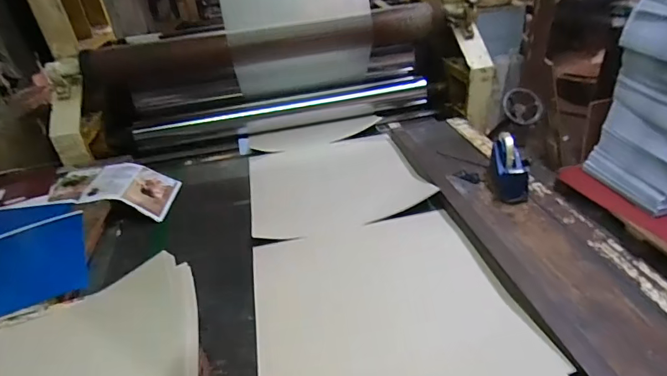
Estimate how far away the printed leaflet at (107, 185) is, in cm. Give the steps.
Edges: (60, 178), (174, 198)
Physical span ≈ 30.8 cm
Span in the image = sqrt((174 - 60)^2 + (198 - 178)^2) = 116 px
Focal length ≈ 410 px
Depth = focal length * physical span / span in the image = 410 * 30.8 / 116 = 108.9 cm
